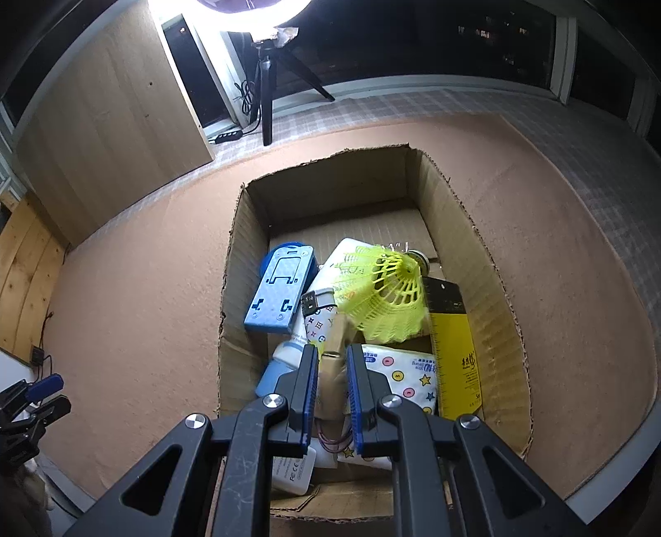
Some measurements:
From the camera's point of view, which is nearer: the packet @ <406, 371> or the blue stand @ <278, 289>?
The packet.
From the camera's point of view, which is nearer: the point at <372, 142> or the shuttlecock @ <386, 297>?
The shuttlecock @ <386, 297>.
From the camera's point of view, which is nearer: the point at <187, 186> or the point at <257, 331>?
The point at <257, 331>.
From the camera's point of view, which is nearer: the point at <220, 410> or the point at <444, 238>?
The point at <220, 410>.
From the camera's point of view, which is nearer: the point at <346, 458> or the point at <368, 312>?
The point at <346, 458>.
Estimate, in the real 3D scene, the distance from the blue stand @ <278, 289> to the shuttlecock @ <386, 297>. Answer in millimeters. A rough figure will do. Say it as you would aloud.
Seventy-eight millimetres.
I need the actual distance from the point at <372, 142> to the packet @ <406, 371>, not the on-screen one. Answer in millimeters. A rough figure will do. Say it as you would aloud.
Three hundred five millimetres.
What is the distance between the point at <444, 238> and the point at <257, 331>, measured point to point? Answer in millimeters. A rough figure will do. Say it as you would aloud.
One hundred sixty-four millimetres.
